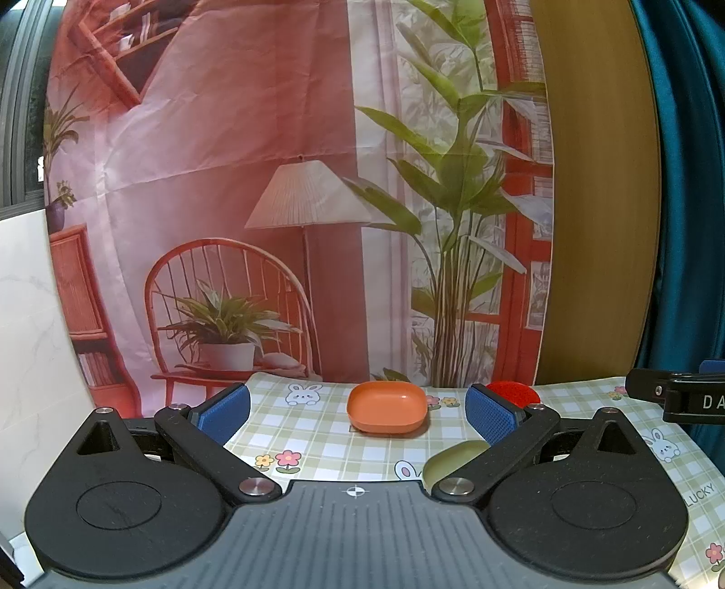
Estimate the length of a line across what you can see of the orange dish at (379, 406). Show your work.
Physical size ≈ 15.2 cm
Opposite edges: (346, 407), (427, 407)
Size in pixels = 427 − 346 = 81 px
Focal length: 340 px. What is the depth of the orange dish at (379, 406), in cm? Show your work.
Distance from the camera = focal length × physical size / size in pixels = 340 × 15.2 / 81 = 63.8 cm
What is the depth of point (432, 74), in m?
0.517
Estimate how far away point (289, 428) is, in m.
0.593
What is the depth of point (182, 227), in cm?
63.6
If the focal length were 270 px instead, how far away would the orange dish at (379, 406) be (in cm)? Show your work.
Distance from the camera = focal length × physical size / size in pixels = 270 × 15.2 / 81 = 50.7 cm
